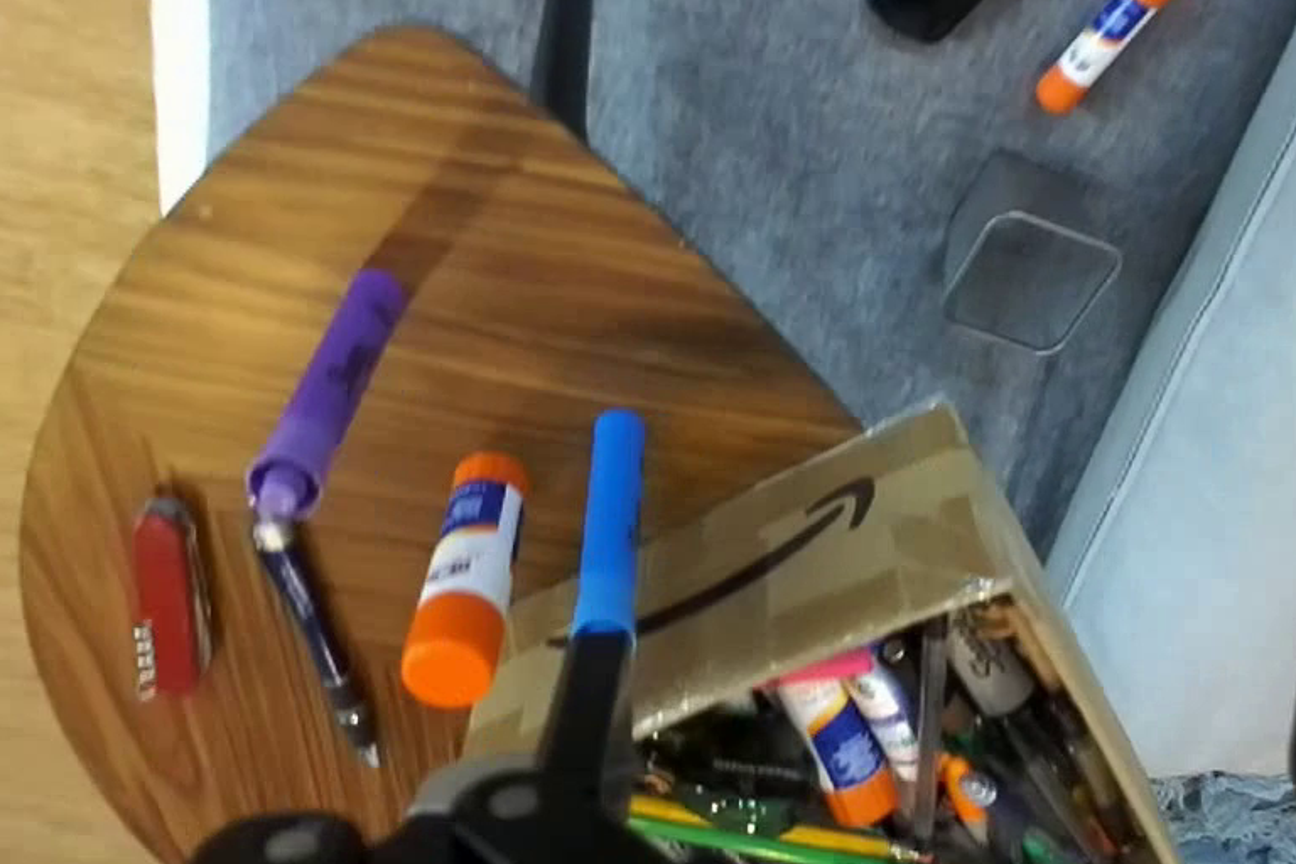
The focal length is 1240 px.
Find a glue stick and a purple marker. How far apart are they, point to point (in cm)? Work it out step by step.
Glue stick: at (469, 572), depth ≈ 37.1 cm
Purple marker: at (329, 387), depth ≈ 34.1 cm
Difference in the image plane ≈ 6.1 cm
Depth difference = 37.1 − 34.1 = 3.0 cm
Total distance = √(difference in the image plane² + depth difference²) = √(6.1² + 3.0²) = 6.8 cm
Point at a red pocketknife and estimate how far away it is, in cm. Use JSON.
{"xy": [172, 598], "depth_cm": 44.9}
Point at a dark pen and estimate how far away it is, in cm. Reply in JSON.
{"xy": [318, 631], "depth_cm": 47.2}
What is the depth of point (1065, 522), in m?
0.975
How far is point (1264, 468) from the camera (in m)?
0.806
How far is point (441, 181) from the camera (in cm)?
36.6
